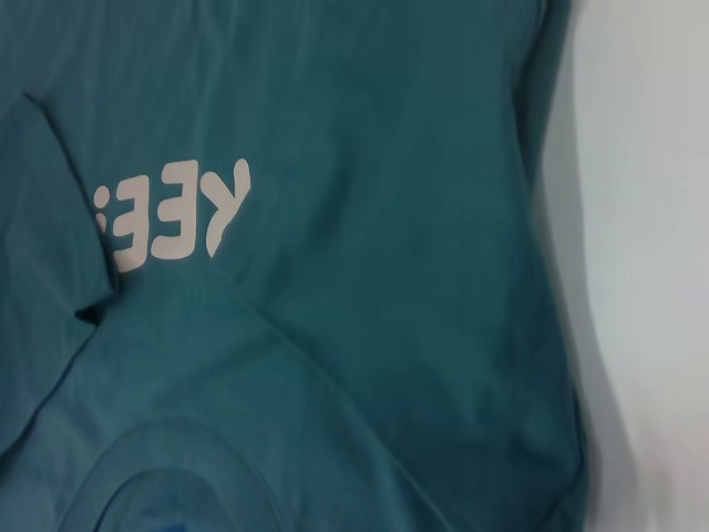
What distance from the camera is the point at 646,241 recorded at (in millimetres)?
221

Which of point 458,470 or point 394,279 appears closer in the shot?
point 458,470

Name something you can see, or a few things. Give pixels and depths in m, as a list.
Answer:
- shirt [377,278]: 0.280 m

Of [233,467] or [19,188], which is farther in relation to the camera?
[19,188]

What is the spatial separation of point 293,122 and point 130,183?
5.03 inches

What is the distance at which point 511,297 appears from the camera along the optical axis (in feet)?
0.78

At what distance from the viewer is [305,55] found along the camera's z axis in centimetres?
32.2

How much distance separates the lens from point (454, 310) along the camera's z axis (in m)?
0.26

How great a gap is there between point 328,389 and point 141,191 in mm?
178

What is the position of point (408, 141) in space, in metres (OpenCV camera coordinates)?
(0.020, -0.053, 0.280)

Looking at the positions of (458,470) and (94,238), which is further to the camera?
(94,238)

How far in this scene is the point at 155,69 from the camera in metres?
0.39

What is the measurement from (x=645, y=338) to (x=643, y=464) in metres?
0.04

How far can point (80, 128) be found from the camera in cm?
43.4

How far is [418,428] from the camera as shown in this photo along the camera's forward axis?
258mm

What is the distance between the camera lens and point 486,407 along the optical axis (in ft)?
0.79

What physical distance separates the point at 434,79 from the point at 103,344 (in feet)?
0.79

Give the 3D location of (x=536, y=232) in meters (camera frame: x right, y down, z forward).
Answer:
(0.064, -0.013, 0.243)
